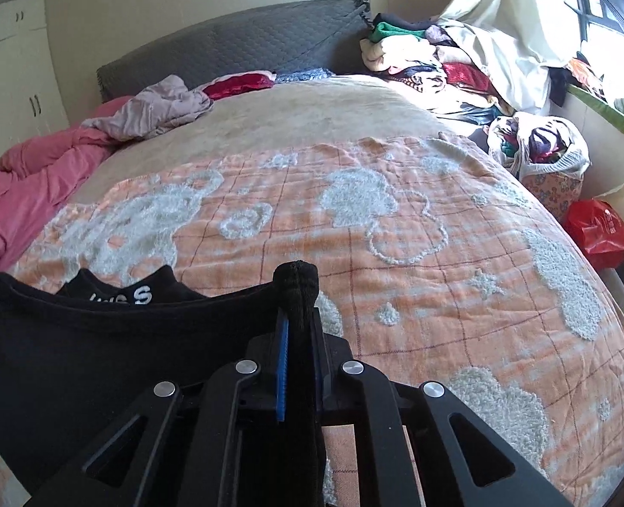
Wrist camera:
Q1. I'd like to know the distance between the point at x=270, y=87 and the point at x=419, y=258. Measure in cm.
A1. 136.8

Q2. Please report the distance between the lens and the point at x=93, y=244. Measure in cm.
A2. 29.3

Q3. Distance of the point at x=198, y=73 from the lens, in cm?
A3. 140.8

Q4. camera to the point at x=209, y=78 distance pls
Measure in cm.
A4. 143.9

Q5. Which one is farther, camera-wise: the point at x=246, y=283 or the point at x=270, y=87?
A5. point at x=270, y=87

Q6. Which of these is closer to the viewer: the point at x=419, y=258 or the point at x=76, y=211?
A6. point at x=419, y=258

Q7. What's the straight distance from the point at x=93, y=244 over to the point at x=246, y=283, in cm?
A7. 28.0

